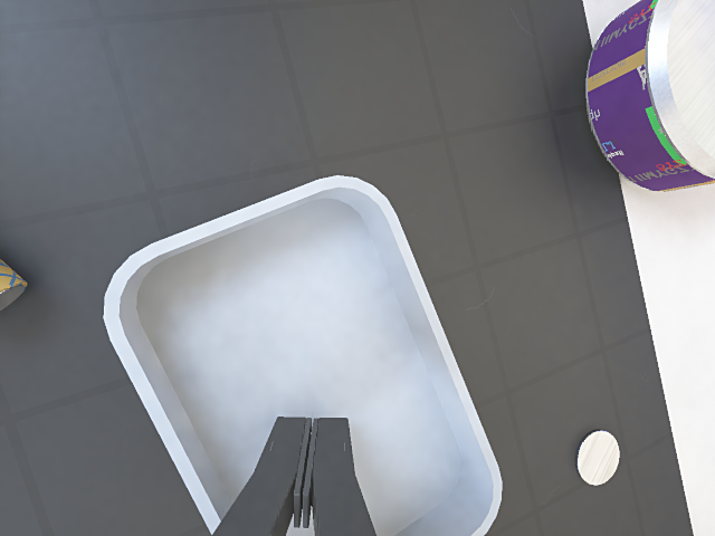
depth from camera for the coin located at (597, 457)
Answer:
Approximately 17.8 centimetres.
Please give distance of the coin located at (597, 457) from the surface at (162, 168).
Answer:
Approximately 21.1 centimetres.
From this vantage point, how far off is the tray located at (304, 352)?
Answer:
Approximately 13.7 centimetres.
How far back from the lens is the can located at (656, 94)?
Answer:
Approximately 14.8 centimetres.
